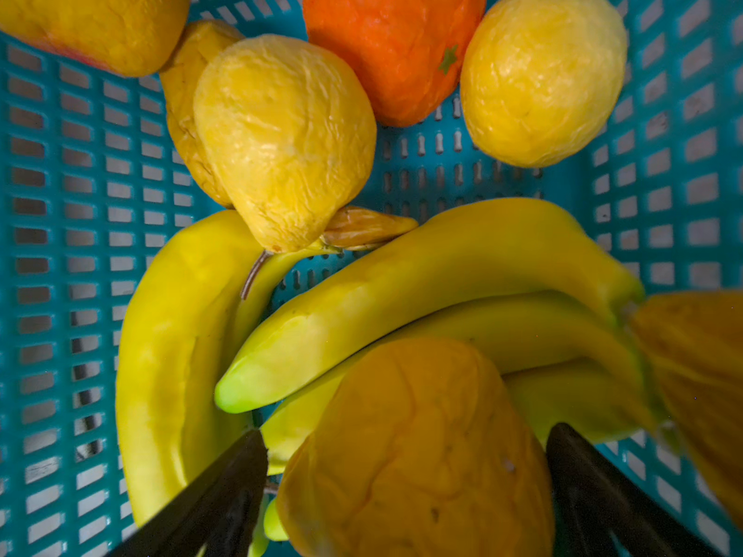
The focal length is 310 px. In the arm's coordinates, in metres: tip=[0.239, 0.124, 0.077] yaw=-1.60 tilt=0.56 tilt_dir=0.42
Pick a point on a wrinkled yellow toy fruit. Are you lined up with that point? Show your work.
Wrinkled yellow toy fruit: at (417, 472)
Where the gripper would land: (402, 443)
Error right in the picture ~ 0.010 m
Error up in the picture ~ 0.008 m, ignoring height (the point only appears below the landing spot because of the viewpoint)
Picture right, in the arm's axes = (cos(yaw), sin(yaw)) = (cos(-1.60), sin(-1.60)) = (-0.029, -1.000)
Picture up, in the arm's axes = (-sin(yaw), cos(yaw)) = (1.000, -0.029)
Move = error right * picture right + error up * picture up = 0.010 * (-0.029, -1.000) + 0.008 * (1.000, -0.029) = (0.008, -0.010) m
New position = tip + move = (0.239, 0.124) + (0.008, -0.010) = (0.247, 0.114) m
Length of the move = sqrt(0.008**2 + (-0.010)**2) = 0.013 m
Lined up (within 0.02 m)? 0.013 < 0.02, so yes
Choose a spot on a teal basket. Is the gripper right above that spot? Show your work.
Teal basket: at (714, 186)
Where the gripper would land: (402, 443)
Error right in the picture ~ 0.080 m
Error up in the picture ~ 0.068 m
Picture right, in the arm's axes = (cos(yaw), sin(yaw)) = (cos(-1.60), sin(-1.60)) = (-0.029, -1.000)
Picture up, in the arm's axes = (-sin(yaw), cos(yaw)) = (1.000, -0.029)
Move = error right * picture right + error up * picture up = 0.080 * (-0.029, -1.000) + 0.068 * (1.000, -0.029) = (0.066, -0.082) m
New position = tip + move = (0.239, 0.124) + (0.066, -0.082) = (0.305, 0.042) m
Length of the move = sqrt(0.066**2 + (-0.082)**2) = 0.105 m
Lined up (within 0.02 m)? 0.105 >= 0.02, so no
